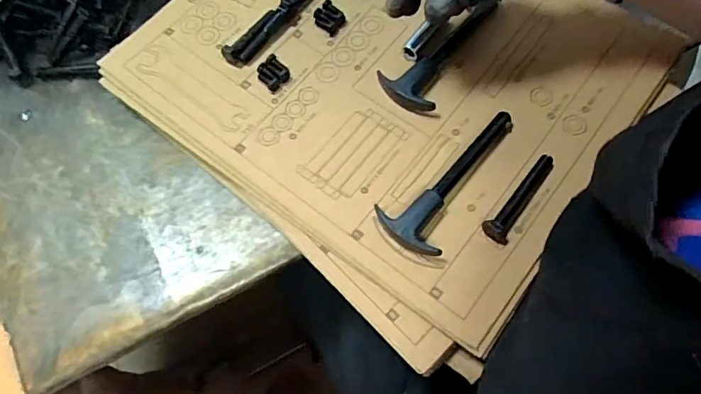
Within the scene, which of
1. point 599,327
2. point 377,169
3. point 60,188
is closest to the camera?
point 599,327

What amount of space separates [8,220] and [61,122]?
0.313ft

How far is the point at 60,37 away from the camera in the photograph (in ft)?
1.480

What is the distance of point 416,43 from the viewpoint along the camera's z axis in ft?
1.351

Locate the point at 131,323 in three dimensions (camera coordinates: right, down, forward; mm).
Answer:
(-162, 94, 371)

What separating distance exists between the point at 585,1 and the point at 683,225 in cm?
26.9

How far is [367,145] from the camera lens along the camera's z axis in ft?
1.274

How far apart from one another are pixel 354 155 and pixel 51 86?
0.959ft

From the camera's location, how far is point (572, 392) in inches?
8.32

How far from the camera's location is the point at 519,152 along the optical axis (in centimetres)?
37.9

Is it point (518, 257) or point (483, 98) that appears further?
point (483, 98)

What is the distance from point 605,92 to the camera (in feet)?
1.275

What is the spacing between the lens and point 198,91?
415 mm

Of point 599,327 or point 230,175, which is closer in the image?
point 599,327

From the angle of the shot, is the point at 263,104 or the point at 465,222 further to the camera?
the point at 263,104

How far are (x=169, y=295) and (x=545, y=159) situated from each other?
0.296 metres

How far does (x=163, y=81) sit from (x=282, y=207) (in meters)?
0.155

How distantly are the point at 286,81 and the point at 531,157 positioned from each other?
20.3 cm

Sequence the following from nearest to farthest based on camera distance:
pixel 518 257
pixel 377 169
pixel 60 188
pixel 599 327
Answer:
pixel 599 327 < pixel 518 257 < pixel 377 169 < pixel 60 188

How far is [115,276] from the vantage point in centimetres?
38.9

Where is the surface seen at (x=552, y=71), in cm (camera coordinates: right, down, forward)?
(16.2, -10.1, 40.2)

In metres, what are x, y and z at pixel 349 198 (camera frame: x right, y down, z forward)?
(-0.001, 0.001, 0.370)

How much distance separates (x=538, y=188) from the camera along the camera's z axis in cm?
36.2
